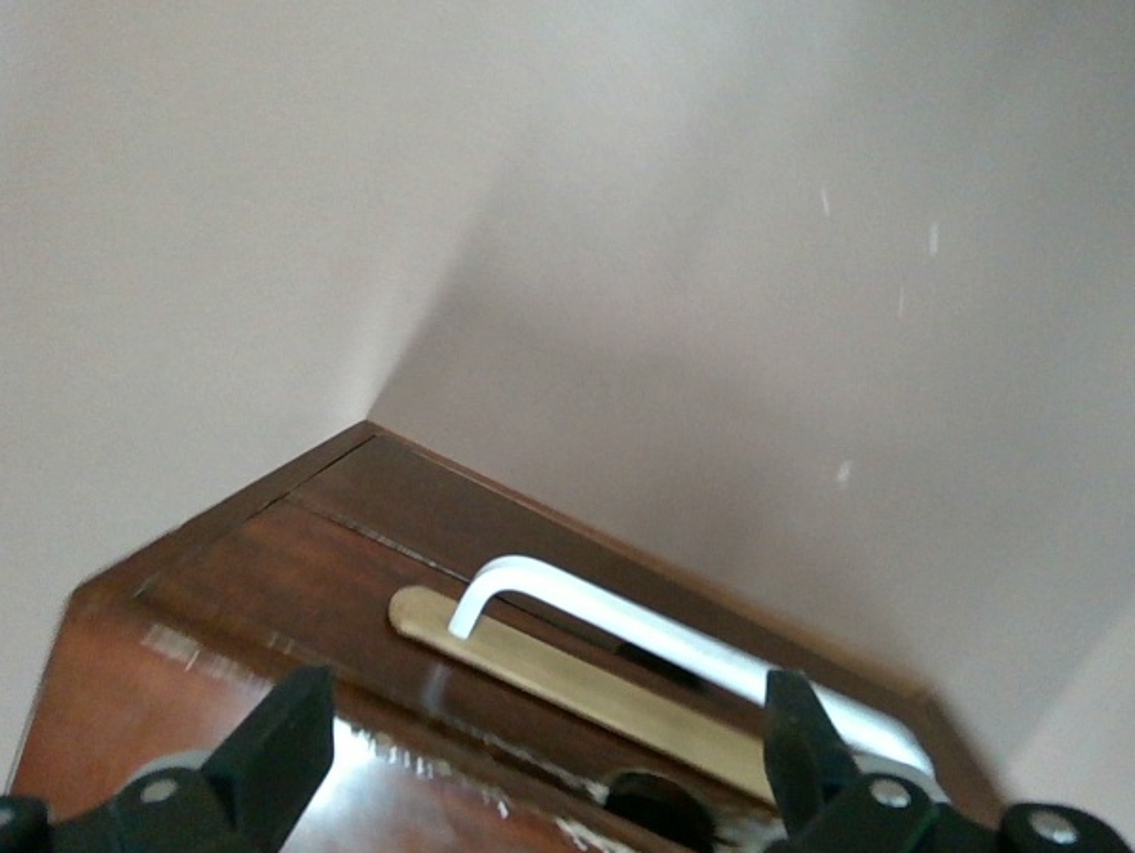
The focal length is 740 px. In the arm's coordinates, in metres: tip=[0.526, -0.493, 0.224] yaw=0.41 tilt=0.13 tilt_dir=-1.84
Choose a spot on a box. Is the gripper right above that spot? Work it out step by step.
Box: pixel (228, 593)
Spot straight below the gripper: (582, 573)
Gap right in the image ~ -0.098 m
Gap up in the image ~ 0.009 m, after correcting for the viewing angle (in raw pixels, the point is below the landing spot)
Image right, in the arm's axes = (cos(yaw), sin(yaw)) = (cos(0.41), sin(0.41)) = (0.917, 0.399)
Image up, in the arm's axes = (-sin(yaw), cos(yaw)) = (-0.399, 0.917)
Move = gap right * image right + gap up * image up = -0.098 * (0.917, 0.399) + 0.009 * (-0.399, 0.917) = (-0.093, -0.031) m
Goal = tip + move = (0.526, -0.493) + (-0.093, -0.031) = (0.433, -0.524) m
Distance to move = sqrt((-0.093)**2 + (-0.031)**2) = 0.098 m
Lined up (within 0.02 m)? 0.098 >= 0.02, so no
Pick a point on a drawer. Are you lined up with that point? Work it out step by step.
Drawer: pixel (551, 665)
Spot straight below the gripper: (582, 573)
Gap right in the image ~ -0.011 m
Gap up in the image ~ -0.032 m
Image right, in the arm's axes = (cos(yaw), sin(yaw)) = (cos(0.41), sin(0.41)) = (0.917, 0.399)
Image up, in the arm's axes = (-sin(yaw), cos(yaw)) = (-0.399, 0.917)
Move = gap right * image right + gap up * image up = -0.011 * (0.917, 0.399) + (-0.032) * (-0.399, 0.917) = (0.003, -0.034) m
Goal = tip + move = (0.526, -0.493) + (0.003, -0.034) = (0.529, -0.527) m
Distance to move = sqrt(0.003**2 + (-0.034)**2) = 0.034 m
Lined up (within 0.02 m)? 0.034 >= 0.02, so no
